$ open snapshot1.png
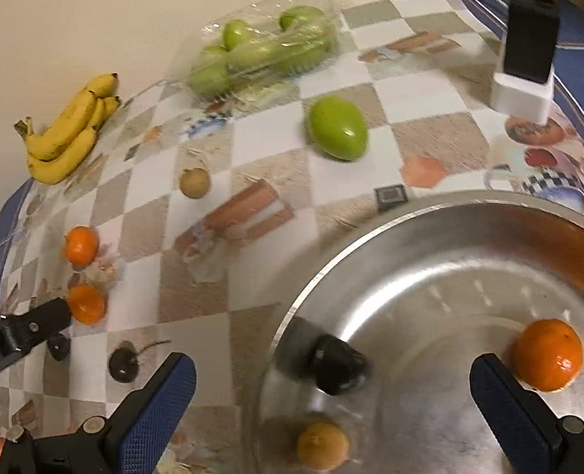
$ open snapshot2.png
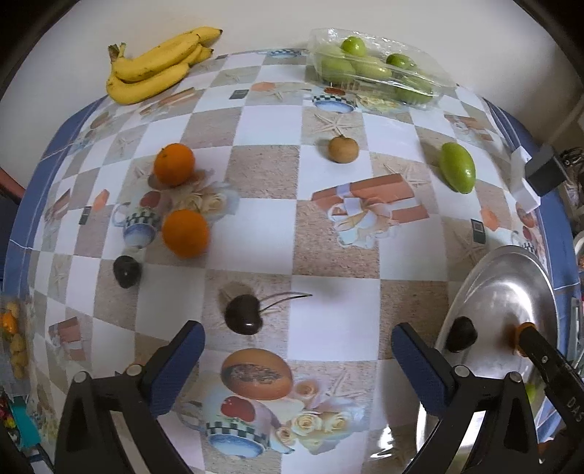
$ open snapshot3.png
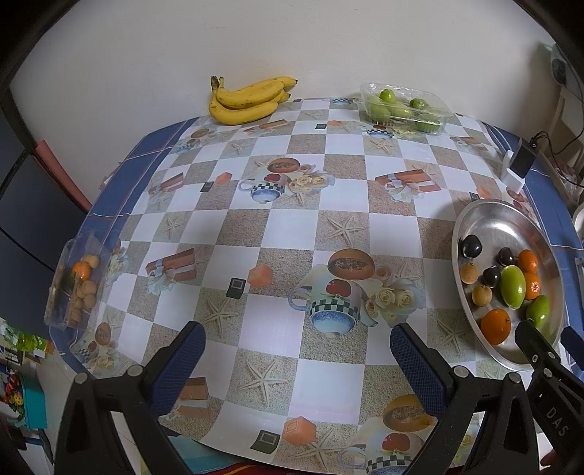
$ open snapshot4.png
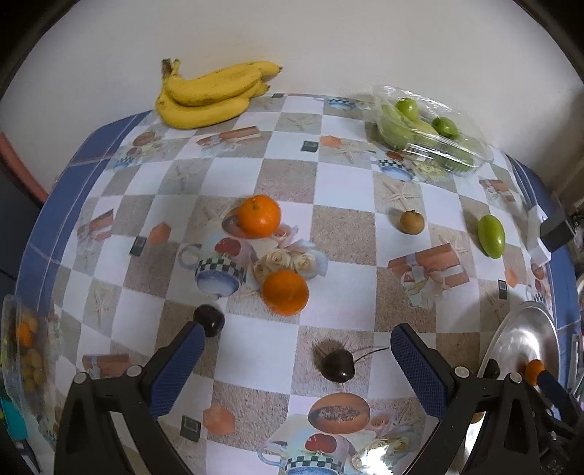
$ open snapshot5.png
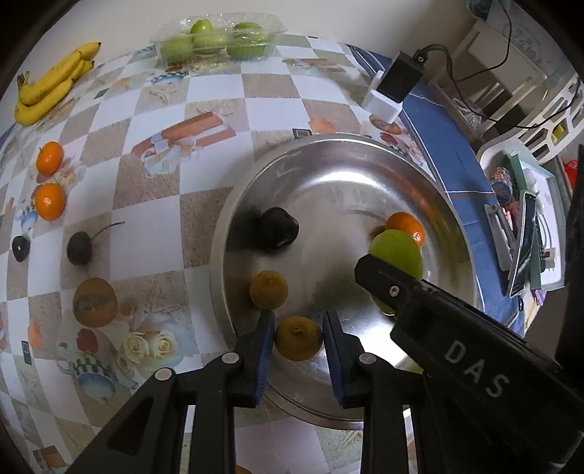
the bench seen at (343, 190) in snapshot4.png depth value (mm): 239
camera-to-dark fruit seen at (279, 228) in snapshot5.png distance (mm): 150
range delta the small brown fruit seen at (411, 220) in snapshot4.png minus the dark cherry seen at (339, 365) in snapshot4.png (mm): 46
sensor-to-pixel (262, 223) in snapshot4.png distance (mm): 195
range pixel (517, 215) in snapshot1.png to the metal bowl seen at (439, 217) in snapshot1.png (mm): 45
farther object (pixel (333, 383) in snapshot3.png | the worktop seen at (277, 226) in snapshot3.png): worktop seen at (277, 226) in snapshot3.png
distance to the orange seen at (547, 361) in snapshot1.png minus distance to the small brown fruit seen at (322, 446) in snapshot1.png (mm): -30
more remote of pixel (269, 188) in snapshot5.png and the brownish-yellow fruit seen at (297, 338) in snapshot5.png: pixel (269, 188) in snapshot5.png
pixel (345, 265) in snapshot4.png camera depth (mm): 207
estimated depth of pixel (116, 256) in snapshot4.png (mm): 211
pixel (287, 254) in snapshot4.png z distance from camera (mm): 211
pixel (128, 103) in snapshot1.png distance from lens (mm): 455
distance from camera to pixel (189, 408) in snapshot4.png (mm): 153
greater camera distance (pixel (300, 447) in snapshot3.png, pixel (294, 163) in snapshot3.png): pixel (294, 163) in snapshot3.png
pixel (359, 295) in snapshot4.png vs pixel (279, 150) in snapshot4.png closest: pixel (359, 295) in snapshot4.png
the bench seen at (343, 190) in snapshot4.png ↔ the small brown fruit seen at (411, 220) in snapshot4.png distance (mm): 82
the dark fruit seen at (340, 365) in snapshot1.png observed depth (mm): 148
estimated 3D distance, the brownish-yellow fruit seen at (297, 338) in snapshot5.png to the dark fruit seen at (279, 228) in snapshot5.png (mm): 74
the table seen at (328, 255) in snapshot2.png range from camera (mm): 168
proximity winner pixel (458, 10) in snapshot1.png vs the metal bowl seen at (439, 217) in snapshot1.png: metal bowl seen at (439, 217) in snapshot1.png
